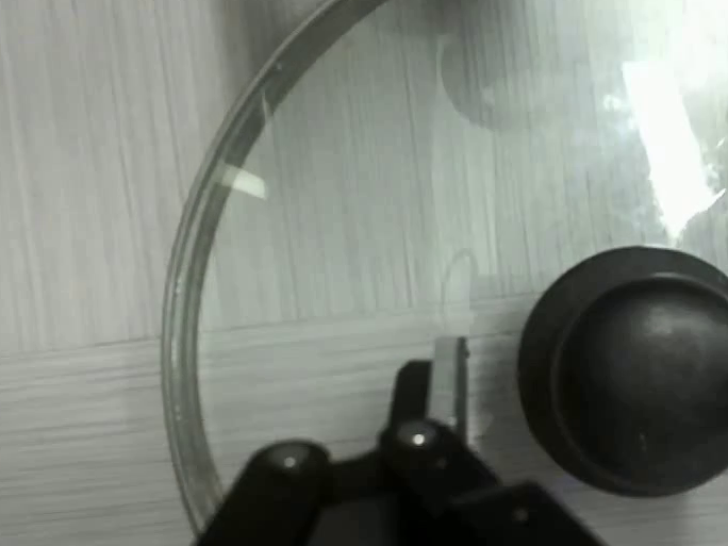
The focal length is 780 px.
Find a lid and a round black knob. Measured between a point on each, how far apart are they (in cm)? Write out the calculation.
Lid: pixel (660, 132), depth ≈ 21.6 cm
Round black knob: pixel (645, 352), depth ≈ 16.6 cm
Offset in the image plane ≈ 5.9 cm
Depth offset = 21.6 - 16.6 = 5.0 cm
Distance = √(offset in the image plane² + depth offset²) = √(5.9² + 5.0²) = 7.7 cm
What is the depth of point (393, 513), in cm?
11.6
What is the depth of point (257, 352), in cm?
22.3
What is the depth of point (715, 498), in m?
0.22
